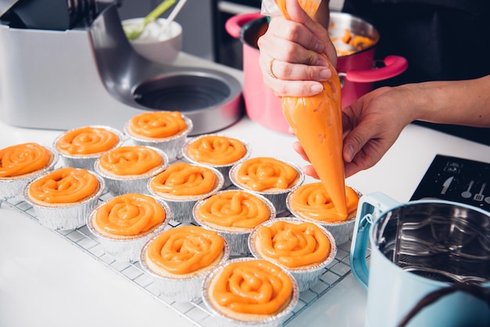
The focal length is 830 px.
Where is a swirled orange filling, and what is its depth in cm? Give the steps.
Pixel: (252, 287)
Edges: (214, 286), (292, 289)
Size in the image = √((292 - 214)² + (289 - 286)²) = 78 px
Physical size ≈ 6.3 cm
Distance from the camera = focal length × physical size / size in the image = 830 × 6.3 / 78 = 67.0 cm
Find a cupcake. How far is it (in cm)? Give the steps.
Pixel: (182, 260)
Edges: (152, 277), (224, 238)
Size in the image = √((224 - 152)² + (277 - 238)²) = 82 px
Physical size ≈ 6.9 cm
Distance from the camera = focal length × physical size / size in the image = 830 × 6.9 / 82 = 69.8 cm
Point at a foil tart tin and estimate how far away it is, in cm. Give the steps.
Pixel: (178, 282)
Edges: (145, 273), (227, 260)
Size in the image = √((227 - 145)² + (273 - 260)²) = 83 px
Physical size ≈ 6.8 cm
Distance from the camera = focal length × physical size / size in the image = 830 × 6.8 / 83 = 68.0 cm
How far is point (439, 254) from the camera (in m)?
0.622
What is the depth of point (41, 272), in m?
0.722
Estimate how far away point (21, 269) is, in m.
0.724
